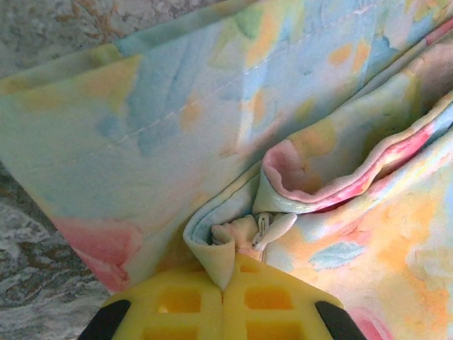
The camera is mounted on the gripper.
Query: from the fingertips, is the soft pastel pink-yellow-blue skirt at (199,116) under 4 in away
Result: Yep
